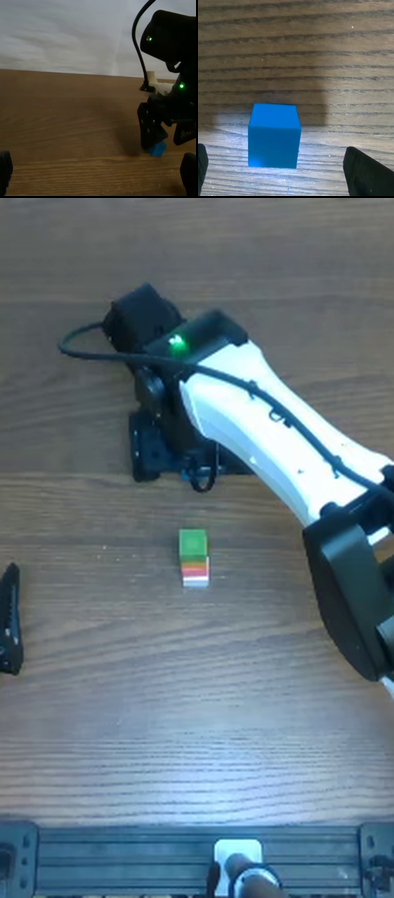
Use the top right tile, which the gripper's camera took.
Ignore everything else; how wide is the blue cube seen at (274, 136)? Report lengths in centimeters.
2.6 cm
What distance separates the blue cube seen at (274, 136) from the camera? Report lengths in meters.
0.088 m
